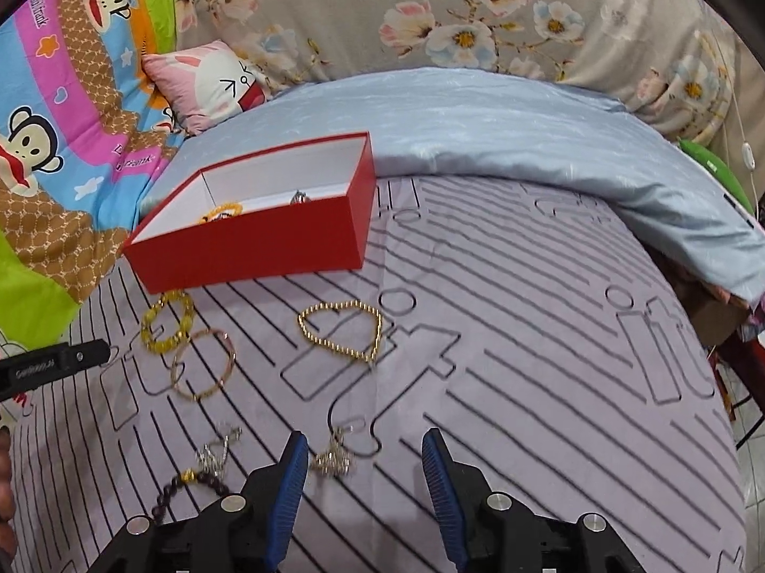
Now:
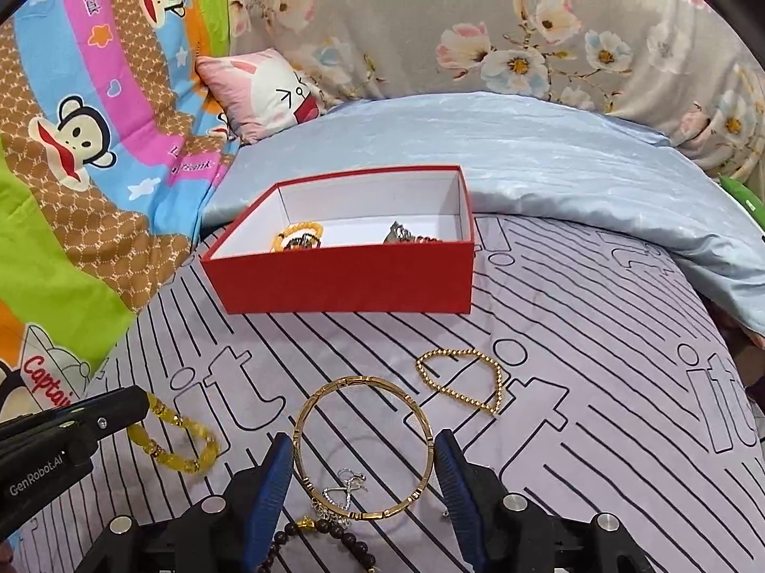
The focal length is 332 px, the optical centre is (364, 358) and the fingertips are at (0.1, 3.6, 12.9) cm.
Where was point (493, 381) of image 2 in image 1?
[373, 330]
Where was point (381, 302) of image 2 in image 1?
[278, 266]
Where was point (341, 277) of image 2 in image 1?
[240, 246]
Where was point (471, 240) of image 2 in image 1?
[353, 195]
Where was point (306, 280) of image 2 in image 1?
[210, 253]
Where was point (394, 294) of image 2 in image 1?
[288, 257]
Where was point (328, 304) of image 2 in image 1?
[232, 274]
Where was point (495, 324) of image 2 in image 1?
[386, 276]
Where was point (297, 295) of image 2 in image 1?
[204, 268]
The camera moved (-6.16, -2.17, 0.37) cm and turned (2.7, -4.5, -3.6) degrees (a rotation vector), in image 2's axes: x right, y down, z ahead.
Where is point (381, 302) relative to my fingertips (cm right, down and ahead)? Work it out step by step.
In image 1: (278, 266)
Lens distortion: too large to triangulate
Depth by eye ≈ 26.0 cm
Right of the camera = (x - centre x) * depth / focal length = (381 - 364) * 26.0 / 332 = 1.3 cm
Down from the camera = (y - centre y) * depth / focal length = (302 - 358) * 26.0 / 332 = -4.4 cm
Offset = (right, down, depth) - fingertips = (1.3, -4.4, 26.0) - (0.1, 3.6, 12.9) = (1.2, -8.0, 13.1) cm
Would closing now pinch that exact spot? no
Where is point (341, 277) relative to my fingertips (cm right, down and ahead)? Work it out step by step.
In image 1: (240, 246)
Lens distortion: too large to triangulate
Depth by eye ≈ 24.6 cm
Right of the camera ≈ -1.7 cm
Down from the camera ≈ -6.2 cm
Offset = (right, down, depth) - fingertips = (-1.7, -6.2, 24.6) - (0.1, 3.6, 12.9) = (-1.8, -9.8, 11.7) cm
Would closing now pinch that exact spot? no
